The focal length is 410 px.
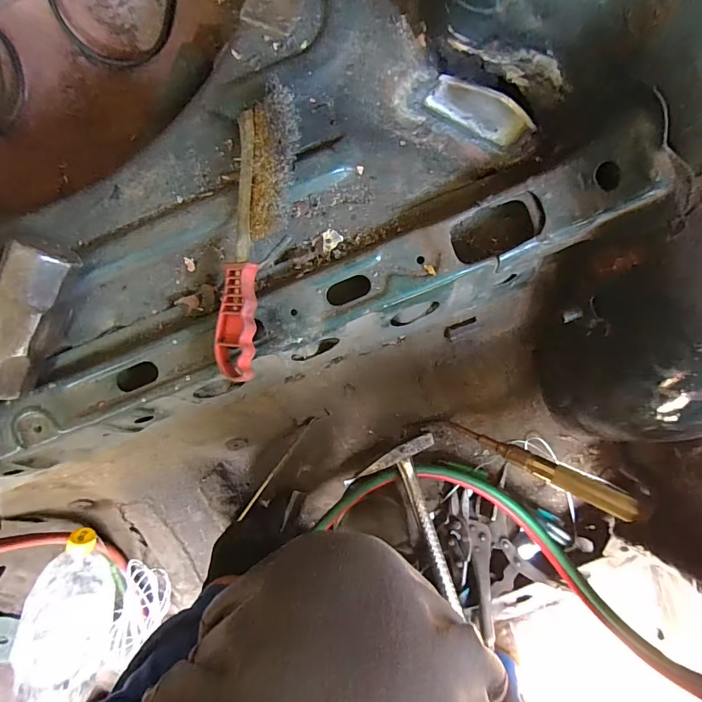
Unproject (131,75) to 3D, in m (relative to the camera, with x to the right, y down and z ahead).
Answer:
(-0.258, -0.323, 0.481)

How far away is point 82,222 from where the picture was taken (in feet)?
1.14

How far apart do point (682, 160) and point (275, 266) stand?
0.29 metres

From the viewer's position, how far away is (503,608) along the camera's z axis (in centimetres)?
61.5

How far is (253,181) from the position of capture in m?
0.32

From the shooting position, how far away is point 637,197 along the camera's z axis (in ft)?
0.88

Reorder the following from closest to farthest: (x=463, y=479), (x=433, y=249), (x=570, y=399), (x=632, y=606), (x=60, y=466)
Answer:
(x=433, y=249), (x=60, y=466), (x=570, y=399), (x=463, y=479), (x=632, y=606)

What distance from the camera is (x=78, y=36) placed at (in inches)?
18.22

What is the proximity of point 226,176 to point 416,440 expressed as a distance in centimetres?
39.8

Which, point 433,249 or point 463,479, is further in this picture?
point 463,479

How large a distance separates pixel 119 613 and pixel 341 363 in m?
0.53

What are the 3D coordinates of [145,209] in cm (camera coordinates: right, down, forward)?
(-17.6, -12.1, 35.1)

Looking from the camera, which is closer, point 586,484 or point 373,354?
point 373,354

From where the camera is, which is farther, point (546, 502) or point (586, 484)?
point (546, 502)

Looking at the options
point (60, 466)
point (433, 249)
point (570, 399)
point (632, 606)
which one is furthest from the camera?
point (632, 606)

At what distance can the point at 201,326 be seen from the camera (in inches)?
13.91

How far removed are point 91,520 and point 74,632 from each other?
182 millimetres

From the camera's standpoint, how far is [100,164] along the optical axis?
50.0 cm

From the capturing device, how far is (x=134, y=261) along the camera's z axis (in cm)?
35.1

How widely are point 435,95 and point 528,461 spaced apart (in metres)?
0.43

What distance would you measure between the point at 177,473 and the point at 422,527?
12.98 inches

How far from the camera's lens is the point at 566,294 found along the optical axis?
0.41 m

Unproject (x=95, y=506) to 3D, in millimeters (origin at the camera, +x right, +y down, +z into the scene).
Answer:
(-339, 206, 544)
